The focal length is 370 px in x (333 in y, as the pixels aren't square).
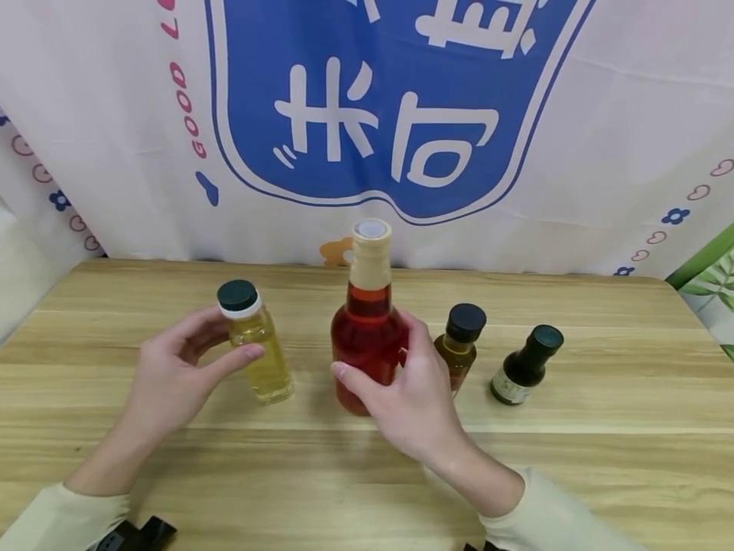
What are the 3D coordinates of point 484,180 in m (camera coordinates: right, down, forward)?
(0.162, -0.145, 0.496)

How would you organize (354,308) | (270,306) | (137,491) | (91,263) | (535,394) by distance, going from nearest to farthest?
(354,308) < (137,491) < (535,394) < (270,306) < (91,263)

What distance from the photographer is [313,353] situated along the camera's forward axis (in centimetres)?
50.3

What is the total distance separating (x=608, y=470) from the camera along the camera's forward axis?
1.287 ft

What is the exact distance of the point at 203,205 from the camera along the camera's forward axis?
541 mm

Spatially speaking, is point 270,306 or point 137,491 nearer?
point 137,491

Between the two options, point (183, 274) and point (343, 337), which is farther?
point (183, 274)

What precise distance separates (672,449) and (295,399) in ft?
1.480

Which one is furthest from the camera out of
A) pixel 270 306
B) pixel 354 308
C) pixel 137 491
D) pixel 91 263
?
pixel 91 263

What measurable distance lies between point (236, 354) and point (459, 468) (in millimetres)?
215

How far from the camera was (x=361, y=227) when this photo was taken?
10.02 inches

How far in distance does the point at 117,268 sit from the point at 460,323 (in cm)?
57.3

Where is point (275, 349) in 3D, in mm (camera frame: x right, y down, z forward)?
(-91, 83, 376)

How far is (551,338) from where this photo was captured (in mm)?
364

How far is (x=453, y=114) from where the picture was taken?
0.399m

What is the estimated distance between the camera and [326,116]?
421 mm

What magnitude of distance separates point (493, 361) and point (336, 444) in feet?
0.780

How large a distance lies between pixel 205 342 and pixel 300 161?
0.260 metres

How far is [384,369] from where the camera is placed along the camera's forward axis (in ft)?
1.257

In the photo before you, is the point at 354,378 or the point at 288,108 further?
the point at 288,108

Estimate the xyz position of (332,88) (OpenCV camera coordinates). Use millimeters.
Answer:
(-38, -229, 410)

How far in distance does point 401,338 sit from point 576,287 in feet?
1.377

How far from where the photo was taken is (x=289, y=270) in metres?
0.635
